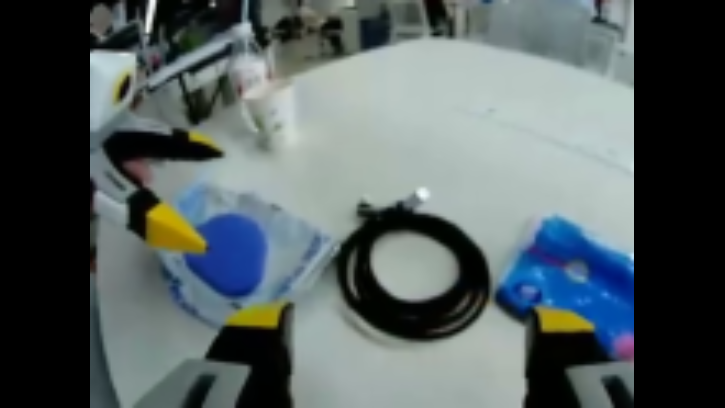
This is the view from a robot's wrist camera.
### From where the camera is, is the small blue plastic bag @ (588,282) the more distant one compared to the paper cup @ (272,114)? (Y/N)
N

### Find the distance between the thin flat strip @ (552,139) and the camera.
29.4 cm

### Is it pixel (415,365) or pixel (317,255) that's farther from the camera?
pixel (317,255)

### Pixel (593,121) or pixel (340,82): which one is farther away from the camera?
pixel (340,82)

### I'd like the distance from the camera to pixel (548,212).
20.9 cm

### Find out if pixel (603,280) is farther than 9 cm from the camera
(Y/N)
Y

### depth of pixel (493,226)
21.1 cm

